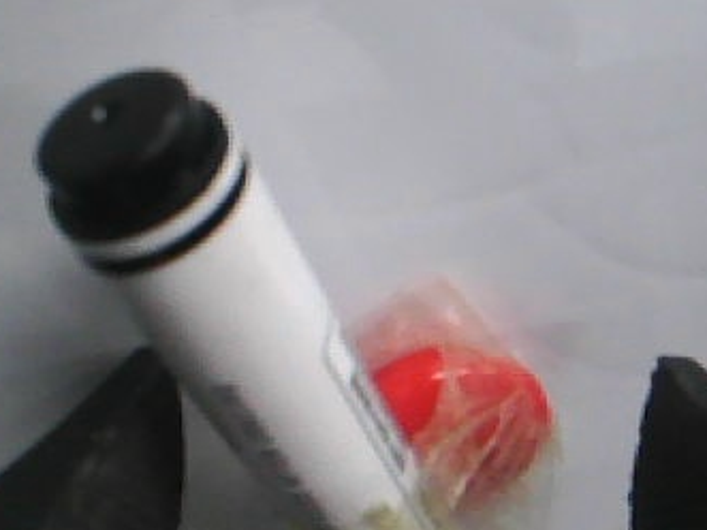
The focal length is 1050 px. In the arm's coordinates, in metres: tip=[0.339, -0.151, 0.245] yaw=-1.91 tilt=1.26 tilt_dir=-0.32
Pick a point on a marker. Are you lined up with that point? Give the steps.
Marker: at (253, 321)
Where the gripper would land if it went straight down: (412, 434)
Error right in the picture ≈ -0.013 m
Error up in the picture ≈ -0.010 m, after correcting for the viewing angle (in raw pixels, the point is above the landing spot)
Picture right, in the arm's axes = (cos(yaw), sin(yaw)) = (cos(-1.91), sin(-1.91)) = (-0.333, -0.943)
Picture up, in the arm's axes = (-sin(yaw), cos(yaw)) = (0.943, -0.333)
Move = error right · picture right + error up · picture up = -0.013 · (-0.333, -0.943) + (-0.010) · (0.943, -0.333) = (-0.005, 0.016) m
Goal = tip + move = (0.339, -0.151) + (-0.005, 0.016) = (0.334, -0.135) m
Length of the move = √((-0.005)² + 0.016²) = 0.017 m
Lined up (within 0.02 m)? 0.017 < 0.02, so yes
